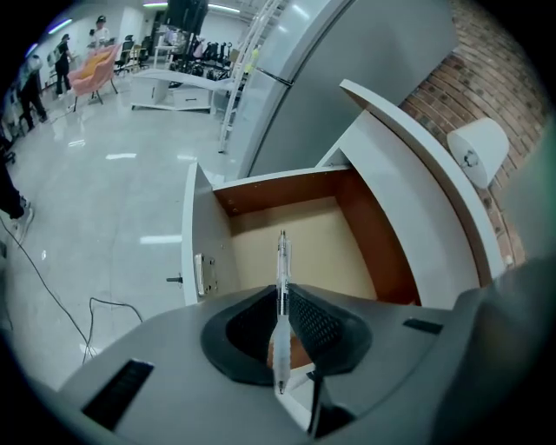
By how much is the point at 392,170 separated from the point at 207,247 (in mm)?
244

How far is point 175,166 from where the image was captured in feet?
2.44

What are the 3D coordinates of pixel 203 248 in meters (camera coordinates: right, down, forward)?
(-0.082, 0.030, 0.127)

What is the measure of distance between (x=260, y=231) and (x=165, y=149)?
113.6 cm

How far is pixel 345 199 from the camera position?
0.910 feet

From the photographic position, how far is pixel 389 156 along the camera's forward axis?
0.13 m

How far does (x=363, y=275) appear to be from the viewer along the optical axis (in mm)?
241

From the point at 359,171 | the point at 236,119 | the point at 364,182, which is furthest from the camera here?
the point at 236,119

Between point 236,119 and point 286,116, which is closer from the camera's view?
point 286,116

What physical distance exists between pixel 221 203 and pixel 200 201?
0.09m

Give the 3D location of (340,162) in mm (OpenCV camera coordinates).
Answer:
(117, -110, 231)

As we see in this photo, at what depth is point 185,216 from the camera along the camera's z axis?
117mm

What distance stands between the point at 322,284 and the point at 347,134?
271 millimetres

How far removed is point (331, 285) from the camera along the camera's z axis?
0.761 feet

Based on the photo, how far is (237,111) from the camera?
25.84 inches

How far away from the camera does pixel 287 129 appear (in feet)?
1.42

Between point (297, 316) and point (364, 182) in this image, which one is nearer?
point (297, 316)

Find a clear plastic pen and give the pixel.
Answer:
(281,277)
